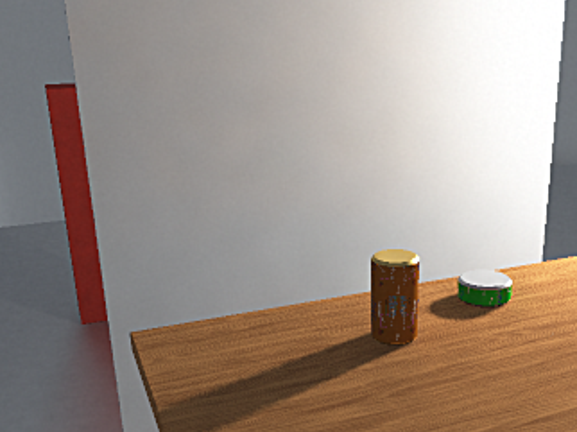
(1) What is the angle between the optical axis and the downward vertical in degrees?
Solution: 75 degrees
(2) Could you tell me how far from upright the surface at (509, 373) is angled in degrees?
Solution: 90 degrees
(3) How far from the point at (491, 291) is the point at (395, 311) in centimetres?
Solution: 20.8 cm
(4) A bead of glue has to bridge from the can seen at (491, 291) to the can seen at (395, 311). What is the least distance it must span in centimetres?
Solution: 13.4 cm
